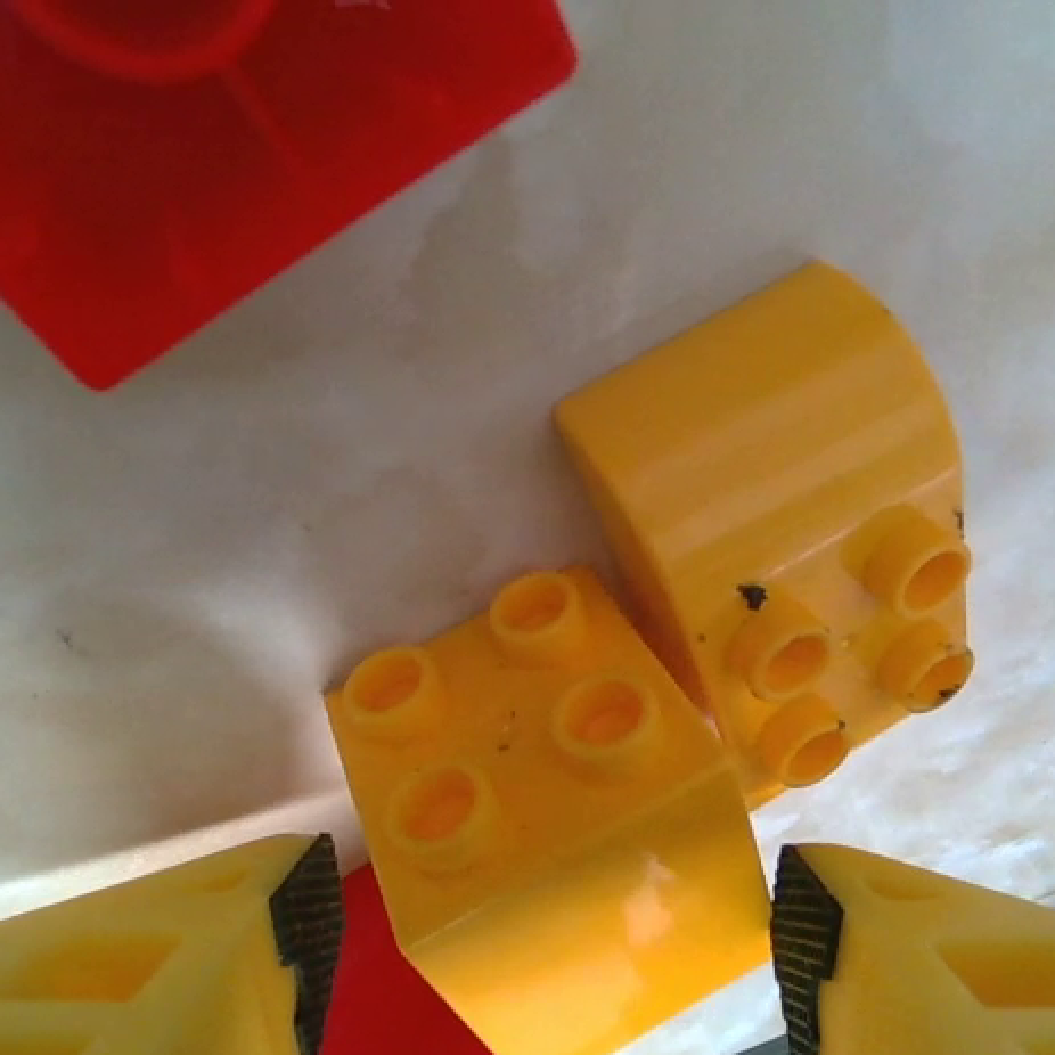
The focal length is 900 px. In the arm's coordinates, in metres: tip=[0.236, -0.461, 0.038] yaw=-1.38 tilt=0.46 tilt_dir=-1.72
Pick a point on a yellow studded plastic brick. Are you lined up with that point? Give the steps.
Yellow studded plastic brick: pixel (541, 819)
Where the gripper would land: (557, 881)
Gap right in the picture: about -0.004 m
Gap up in the picture: about 0.019 m
Picture right, in the arm's axes = (cos(yaw), sin(yaw)) = (cos(-1.38), sin(-1.38)) = (0.190, -0.982)
Picture up, in the arm's axes = (-sin(yaw), cos(yaw)) = (0.982, 0.190)
Move = gap right * picture right + gap up * picture up = -0.004 * (0.190, -0.982) + 0.019 * (0.982, 0.190) = (0.018, 0.008) m
Goal = tip + move = (0.236, -0.461) + (0.018, 0.008) = (0.254, -0.453) m
Length of the move = sqrt(0.018^2 + 0.008^2) = 0.01970 m
Lined up (within 0.02 m)? 0.01970 < 0.02, so yes
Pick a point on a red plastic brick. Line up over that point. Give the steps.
Red plastic brick: pixel (178, 158)
Where the gripper would land: (557, 881)
Gap right in the picture: about -0.021 m
Gap up in the picture: about 0.073 m
Picture right, in the arm's axes = (cos(yaw), sin(yaw)) = (cos(-1.38), sin(-1.38)) = (0.190, -0.982)
Picture up, in the arm's axes = (-sin(yaw), cos(yaw)) = (0.982, 0.190)
Move = gap right * picture right + gap up * picture up = -0.021 * (0.190, -0.982) + 0.073 * (0.982, 0.190) = (0.068, 0.034) m
Goal = tip + move = (0.236, -0.461) + (0.068, 0.034) = (0.304, -0.427) m
Length of the move = sqrt(0.068^2 + 0.034^2) = 0.076 m
Lined up before moving (within 0.02 m)? 0.076 >= 0.02, so no
